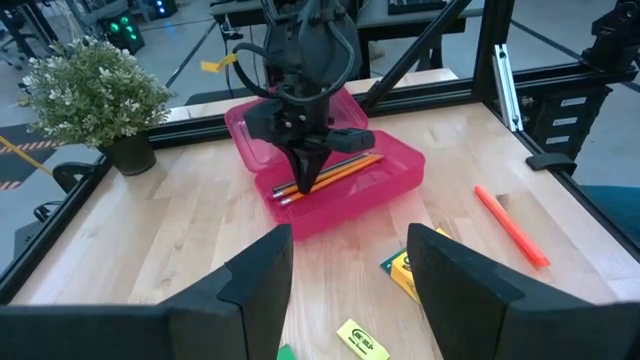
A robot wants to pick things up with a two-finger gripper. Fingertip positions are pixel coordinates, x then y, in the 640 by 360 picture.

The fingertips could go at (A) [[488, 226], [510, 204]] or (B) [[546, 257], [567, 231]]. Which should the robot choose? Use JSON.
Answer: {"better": "A", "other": "misses"}

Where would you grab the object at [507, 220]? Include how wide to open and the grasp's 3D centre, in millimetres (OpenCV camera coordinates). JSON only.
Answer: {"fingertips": [[492, 226], [517, 221]], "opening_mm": 31, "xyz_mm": [218, 49, 384]}

